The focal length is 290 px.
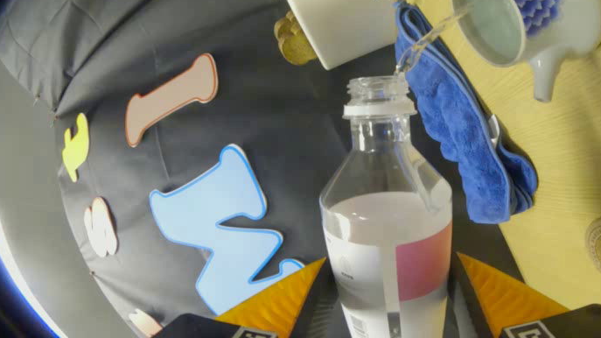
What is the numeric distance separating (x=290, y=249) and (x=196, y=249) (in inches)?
8.74

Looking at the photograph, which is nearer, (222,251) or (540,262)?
(540,262)

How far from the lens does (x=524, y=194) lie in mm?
251

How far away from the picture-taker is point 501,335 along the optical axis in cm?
5.6

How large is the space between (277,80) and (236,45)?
0.160 m

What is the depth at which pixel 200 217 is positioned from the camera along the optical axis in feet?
1.830

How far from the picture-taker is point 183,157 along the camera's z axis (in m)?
0.572

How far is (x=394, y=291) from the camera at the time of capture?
104mm

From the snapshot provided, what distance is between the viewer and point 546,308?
2.36 inches

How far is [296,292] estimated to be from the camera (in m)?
0.115

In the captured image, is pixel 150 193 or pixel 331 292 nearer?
pixel 331 292

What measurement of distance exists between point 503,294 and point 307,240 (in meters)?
0.422

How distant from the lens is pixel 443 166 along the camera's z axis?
43.9cm

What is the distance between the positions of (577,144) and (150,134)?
771mm

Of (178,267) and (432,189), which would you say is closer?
(432,189)

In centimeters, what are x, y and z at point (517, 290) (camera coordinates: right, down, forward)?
(8.1, 6.1, 7.9)

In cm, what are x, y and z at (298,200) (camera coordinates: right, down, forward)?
(-0.5, 6.3, 49.8)

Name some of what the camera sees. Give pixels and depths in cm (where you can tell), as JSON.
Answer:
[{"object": "open white teapot", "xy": [532, 9]}, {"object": "clear water bottle", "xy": [388, 230]}, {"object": "white toaster", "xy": [340, 3], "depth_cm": 31.9}, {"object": "folded blue cloth", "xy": [466, 135], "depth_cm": 28.0}]
